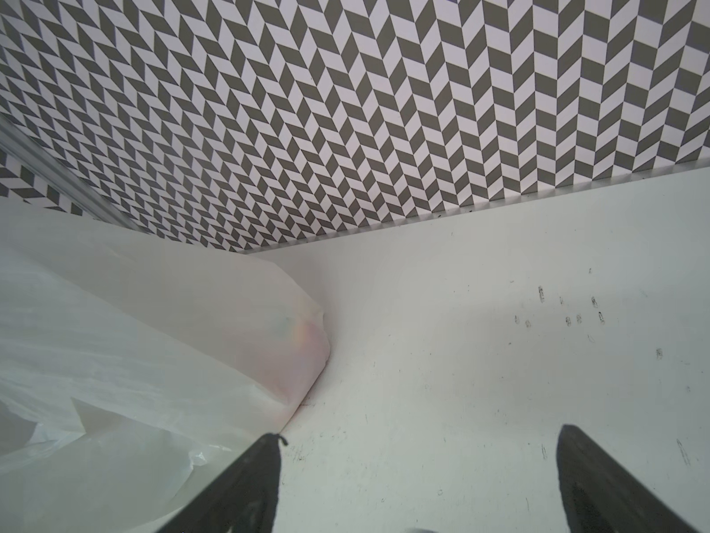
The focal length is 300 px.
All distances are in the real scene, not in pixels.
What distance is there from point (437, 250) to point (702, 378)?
278mm

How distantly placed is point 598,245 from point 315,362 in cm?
34.9

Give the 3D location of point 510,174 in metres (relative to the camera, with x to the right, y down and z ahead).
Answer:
(0.227, -0.124, 0.413)

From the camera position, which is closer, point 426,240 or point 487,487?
point 487,487

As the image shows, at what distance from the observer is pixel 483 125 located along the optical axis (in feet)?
1.249

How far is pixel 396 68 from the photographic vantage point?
0.359m

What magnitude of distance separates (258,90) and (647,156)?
514mm

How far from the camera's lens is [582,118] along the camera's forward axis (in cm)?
34.4

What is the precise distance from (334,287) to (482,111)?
0.298 metres

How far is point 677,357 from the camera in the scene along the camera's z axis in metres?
0.223

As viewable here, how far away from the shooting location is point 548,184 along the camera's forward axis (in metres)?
0.406

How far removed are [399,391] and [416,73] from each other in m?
0.344

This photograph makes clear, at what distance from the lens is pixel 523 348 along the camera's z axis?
0.280 metres

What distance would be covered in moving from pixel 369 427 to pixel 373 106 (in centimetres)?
36.1

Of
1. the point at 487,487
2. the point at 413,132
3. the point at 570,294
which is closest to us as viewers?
the point at 487,487

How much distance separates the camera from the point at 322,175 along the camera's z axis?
1.623 ft

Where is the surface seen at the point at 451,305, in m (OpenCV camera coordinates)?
(0.117, 0.043, 0.346)

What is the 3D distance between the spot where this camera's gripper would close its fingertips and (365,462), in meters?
0.223

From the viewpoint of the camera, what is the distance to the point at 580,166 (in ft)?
1.241

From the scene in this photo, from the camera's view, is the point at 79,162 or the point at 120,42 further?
the point at 79,162

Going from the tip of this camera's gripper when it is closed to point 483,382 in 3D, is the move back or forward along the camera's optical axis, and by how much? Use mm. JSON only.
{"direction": "forward", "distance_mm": 185}

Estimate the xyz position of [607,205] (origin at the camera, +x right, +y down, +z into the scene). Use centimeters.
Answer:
(31.8, -7.2, 34.5)

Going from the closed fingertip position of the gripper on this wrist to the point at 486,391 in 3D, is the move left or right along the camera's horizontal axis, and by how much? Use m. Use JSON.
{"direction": "right", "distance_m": 0.112}

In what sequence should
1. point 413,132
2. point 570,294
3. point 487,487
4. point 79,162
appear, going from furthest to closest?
point 79,162 > point 413,132 > point 570,294 > point 487,487

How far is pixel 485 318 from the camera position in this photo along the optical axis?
0.317 meters

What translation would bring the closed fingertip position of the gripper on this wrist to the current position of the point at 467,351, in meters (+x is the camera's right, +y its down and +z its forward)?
(0.105, 0.031, 0.211)

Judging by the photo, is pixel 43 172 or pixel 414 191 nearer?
pixel 414 191
